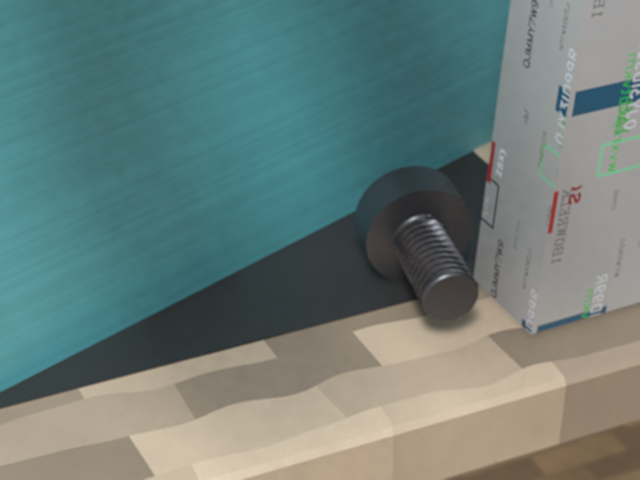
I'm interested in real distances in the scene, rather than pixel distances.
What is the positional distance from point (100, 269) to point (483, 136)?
19.8 centimetres

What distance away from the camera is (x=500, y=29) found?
650mm

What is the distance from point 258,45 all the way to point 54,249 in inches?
3.74

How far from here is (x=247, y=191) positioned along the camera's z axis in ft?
1.895

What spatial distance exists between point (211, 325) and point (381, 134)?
0.106m

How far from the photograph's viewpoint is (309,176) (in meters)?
0.600

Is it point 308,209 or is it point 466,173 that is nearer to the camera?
point 308,209

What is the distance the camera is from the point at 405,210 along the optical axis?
0.576m

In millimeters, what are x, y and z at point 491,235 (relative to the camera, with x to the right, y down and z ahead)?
(59, -2, 579)

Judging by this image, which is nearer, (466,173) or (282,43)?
(282,43)

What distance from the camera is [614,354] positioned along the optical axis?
566mm

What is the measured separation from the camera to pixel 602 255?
567mm

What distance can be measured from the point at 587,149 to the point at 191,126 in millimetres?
126

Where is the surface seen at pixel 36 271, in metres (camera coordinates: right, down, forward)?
(-0.087, 0.010, 0.518)

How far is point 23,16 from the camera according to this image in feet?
1.541

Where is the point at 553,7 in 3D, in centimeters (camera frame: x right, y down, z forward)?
(7.1, -7.1, 51.7)

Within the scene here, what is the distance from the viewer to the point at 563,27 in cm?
51.5

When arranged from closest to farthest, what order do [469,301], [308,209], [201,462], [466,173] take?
1. [201,462]
2. [469,301]
3. [308,209]
4. [466,173]

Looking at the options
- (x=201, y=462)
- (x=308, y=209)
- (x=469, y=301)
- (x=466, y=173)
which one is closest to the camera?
(x=201, y=462)

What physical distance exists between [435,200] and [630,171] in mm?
67

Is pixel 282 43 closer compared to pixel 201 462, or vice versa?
pixel 201 462

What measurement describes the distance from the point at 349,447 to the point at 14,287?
0.113m

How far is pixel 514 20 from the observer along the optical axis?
21.16 inches
